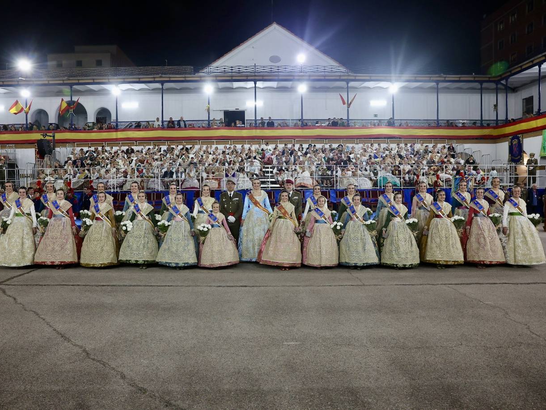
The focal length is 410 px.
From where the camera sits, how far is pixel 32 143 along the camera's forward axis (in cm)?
2509

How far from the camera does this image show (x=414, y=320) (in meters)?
5.07

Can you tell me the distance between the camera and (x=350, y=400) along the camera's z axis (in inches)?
123

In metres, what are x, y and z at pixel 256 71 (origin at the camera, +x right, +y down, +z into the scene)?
(-1.16, -9.03, 27.82)

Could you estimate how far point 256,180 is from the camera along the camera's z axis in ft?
30.4

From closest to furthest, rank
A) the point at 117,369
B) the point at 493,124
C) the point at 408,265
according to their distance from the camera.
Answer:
the point at 117,369
the point at 408,265
the point at 493,124

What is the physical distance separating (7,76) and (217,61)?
19.4m

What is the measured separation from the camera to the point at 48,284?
7.03 m

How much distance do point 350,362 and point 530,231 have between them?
6.96m

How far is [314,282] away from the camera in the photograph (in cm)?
730

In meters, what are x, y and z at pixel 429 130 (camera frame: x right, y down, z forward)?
(9.85, -4.73, 26.31)

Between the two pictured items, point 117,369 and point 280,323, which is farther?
point 280,323

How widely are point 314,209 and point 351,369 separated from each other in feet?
17.5

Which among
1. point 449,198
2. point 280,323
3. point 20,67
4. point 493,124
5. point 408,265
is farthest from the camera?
point 20,67

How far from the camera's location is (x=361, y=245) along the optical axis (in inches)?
339

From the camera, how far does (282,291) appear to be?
661 centimetres

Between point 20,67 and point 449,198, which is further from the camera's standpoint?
point 20,67

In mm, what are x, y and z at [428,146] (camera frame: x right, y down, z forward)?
(8995, -3390, 24173)

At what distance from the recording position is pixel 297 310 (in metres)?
5.51

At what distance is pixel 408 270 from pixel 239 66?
2257 cm

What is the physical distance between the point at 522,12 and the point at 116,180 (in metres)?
44.1

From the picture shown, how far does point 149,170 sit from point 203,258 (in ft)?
34.2

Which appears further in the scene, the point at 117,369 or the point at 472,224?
the point at 472,224
